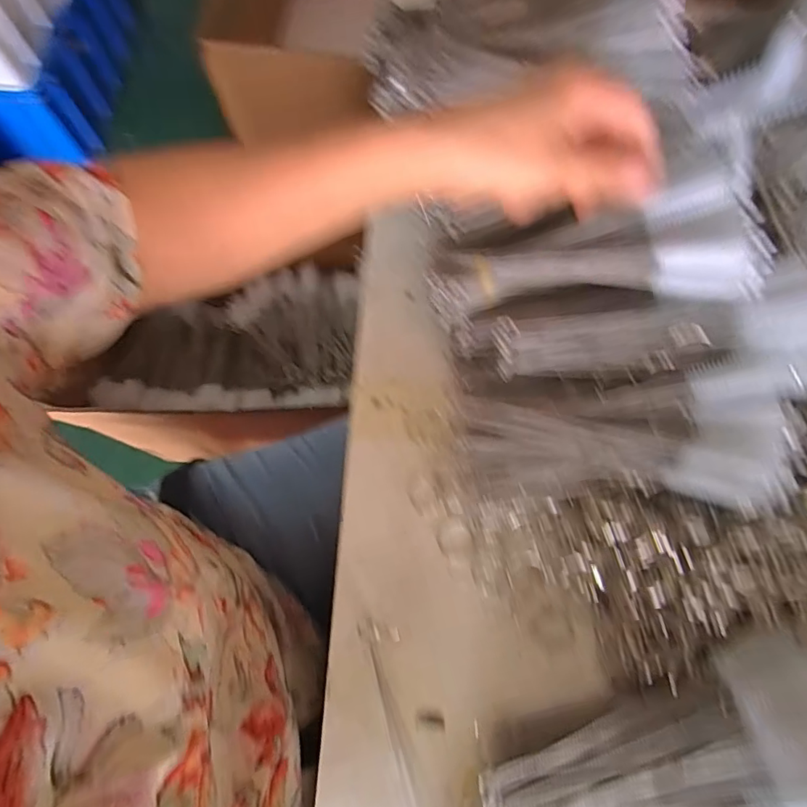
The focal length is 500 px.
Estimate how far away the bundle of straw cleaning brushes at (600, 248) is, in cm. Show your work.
Edges: (431, 274), (763, 244)
Actual size ≈ 22.1 cm
Size in the image = √((763 − 431)² + (274 − 244)²) = 333 px
Depth = focal length × actual size / size in the image = 500 × 22.1 / 333 = 33.2 cm
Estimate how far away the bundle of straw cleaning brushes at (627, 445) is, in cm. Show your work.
Edges: (467, 428), (788, 451)
Actual size ≈ 20.7 cm
Size in the image = √((788 − 467)² + (451 − 428)²) = 322 px
Depth = focal length × actual size / size in the image = 500 × 20.7 / 322 = 32.1 cm
